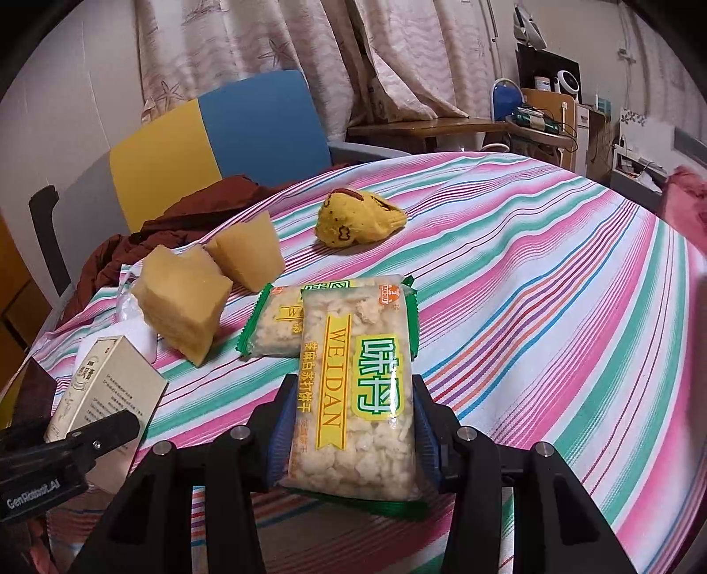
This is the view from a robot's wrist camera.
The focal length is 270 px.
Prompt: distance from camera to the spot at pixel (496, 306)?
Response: 152 mm

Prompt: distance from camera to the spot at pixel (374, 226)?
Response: 223 mm

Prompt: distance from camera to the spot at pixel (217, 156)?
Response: 690 mm

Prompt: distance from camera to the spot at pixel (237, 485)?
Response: 55 mm

